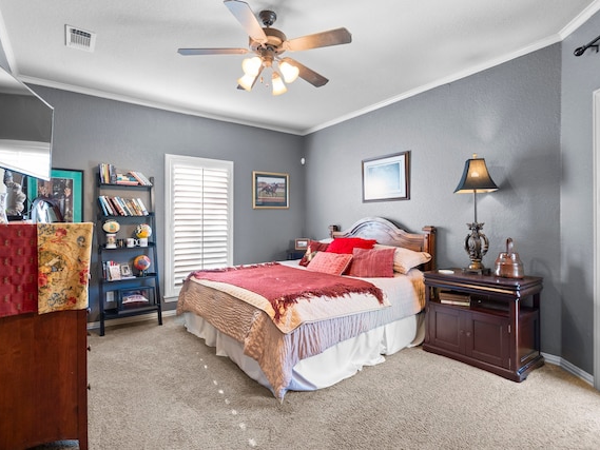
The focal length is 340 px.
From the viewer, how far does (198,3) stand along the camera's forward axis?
238 centimetres

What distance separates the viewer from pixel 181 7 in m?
2.42

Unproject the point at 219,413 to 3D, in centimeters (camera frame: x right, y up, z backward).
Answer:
(-53, -125, -221)

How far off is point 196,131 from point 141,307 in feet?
8.15

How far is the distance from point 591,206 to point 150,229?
4.37 m

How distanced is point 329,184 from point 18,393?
4.42 metres

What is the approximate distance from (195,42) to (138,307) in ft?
9.99

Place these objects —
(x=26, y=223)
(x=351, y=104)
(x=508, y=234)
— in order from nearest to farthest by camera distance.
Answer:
(x=26, y=223) < (x=508, y=234) < (x=351, y=104)

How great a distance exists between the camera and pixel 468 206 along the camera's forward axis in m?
3.55

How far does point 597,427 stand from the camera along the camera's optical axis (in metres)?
2.07

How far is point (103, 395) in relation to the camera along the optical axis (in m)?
2.41

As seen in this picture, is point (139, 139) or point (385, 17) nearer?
point (385, 17)

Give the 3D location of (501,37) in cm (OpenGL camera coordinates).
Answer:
(171, 160, -290)

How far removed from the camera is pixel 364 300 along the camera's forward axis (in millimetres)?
2893

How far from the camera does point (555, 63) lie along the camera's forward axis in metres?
2.92

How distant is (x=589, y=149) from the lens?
260 centimetres

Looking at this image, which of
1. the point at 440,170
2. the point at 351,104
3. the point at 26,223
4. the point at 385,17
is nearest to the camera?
the point at 26,223

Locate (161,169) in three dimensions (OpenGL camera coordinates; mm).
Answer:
(-1848, 745, -4428)

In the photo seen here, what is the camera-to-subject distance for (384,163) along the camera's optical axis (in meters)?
4.45

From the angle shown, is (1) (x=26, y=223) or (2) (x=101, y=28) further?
(2) (x=101, y=28)

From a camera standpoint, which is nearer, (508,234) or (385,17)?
(385,17)

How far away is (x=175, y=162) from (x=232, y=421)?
3423 mm

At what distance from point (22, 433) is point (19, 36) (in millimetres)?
3006
